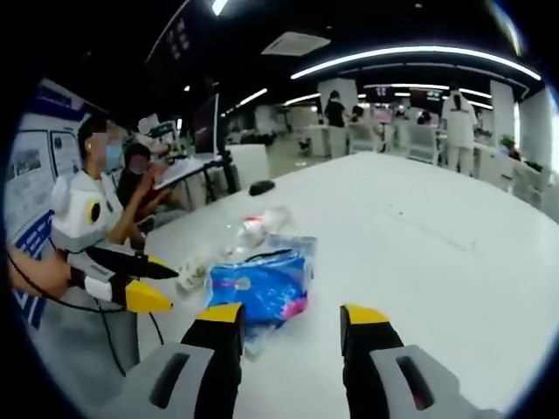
### Distance of point (313, 262) from the lens in m? Round it. Leave out the unit.
0.3

### Out of point (368, 117) and point (331, 137), which one is the farther away?
point (331, 137)

### From where this photo was taken, how far away is point (381, 103) in m? Round it. Leave out the unit.
2.5

### please estimate depth for point (219, 105)
Answer in m. Round it. Leave out the unit.
0.5

### how far away is point (172, 208) from the camera in this shot
Answer in m. Round it. Leave out the unit.
1.3

### How far apart are point (381, 103) and point (219, 105) in real space, point to point in m? Round it. Leave out the unit.
3.2

